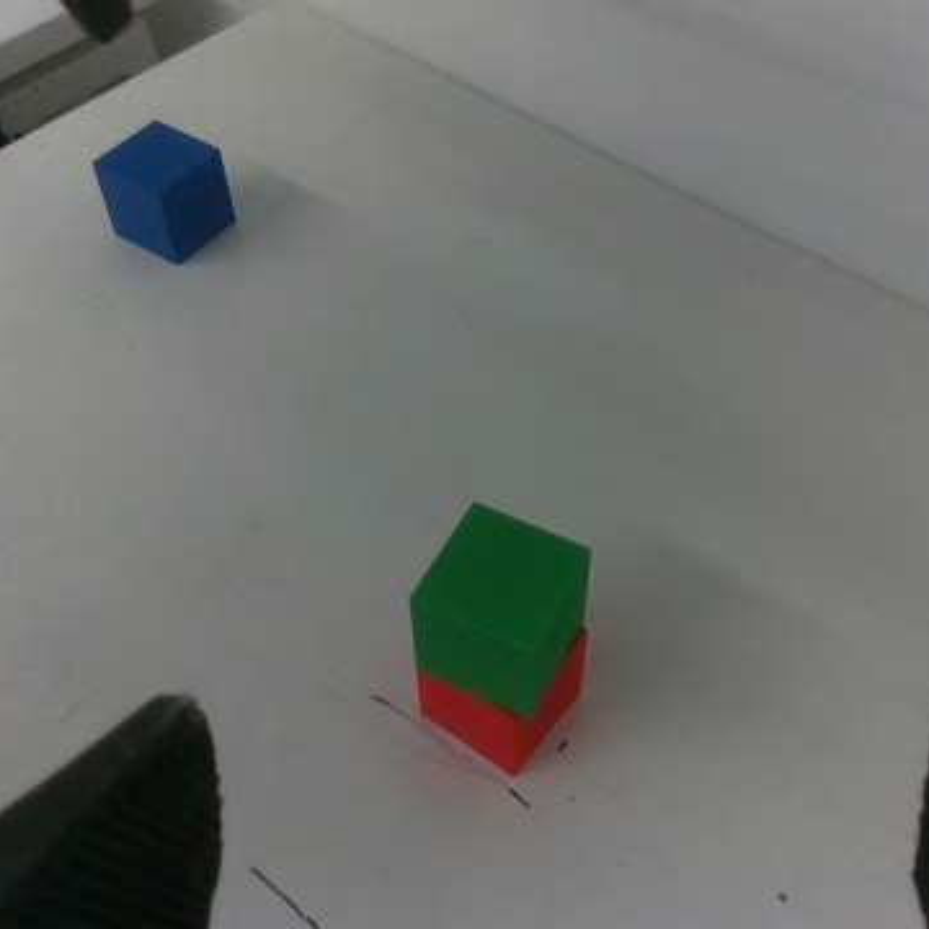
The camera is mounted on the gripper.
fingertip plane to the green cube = 27 cm
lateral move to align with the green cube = 1 cm left
